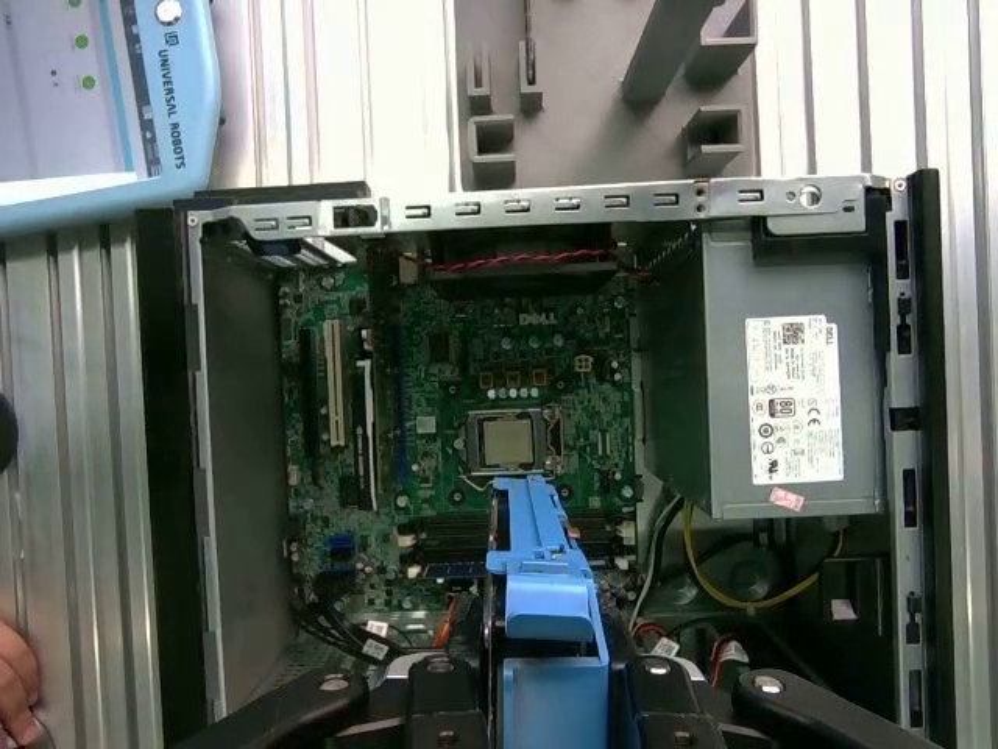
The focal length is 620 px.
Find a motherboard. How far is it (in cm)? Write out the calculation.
Location: (424, 397)
Endpoints: (287, 442), (633, 430)
Apparent size = sqrt((633 - 287)^2 + (442 - 430)^2) = 346 px
Real size: about 24.2 cm
Distance from the camera = focal length * real size / apparent size = 620 * 24.2 / 346 = 43.4 cm
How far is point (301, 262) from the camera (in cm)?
41.0
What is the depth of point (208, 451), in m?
0.282
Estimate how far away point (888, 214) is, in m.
0.273
